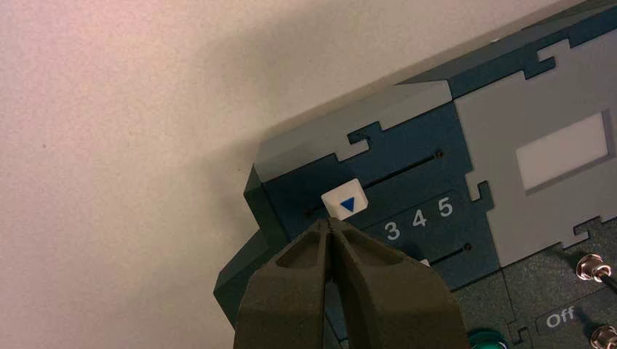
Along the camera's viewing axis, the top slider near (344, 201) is 147 mm out.
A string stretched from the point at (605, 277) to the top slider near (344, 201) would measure 157 mm.
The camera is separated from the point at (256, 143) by 231 mm.
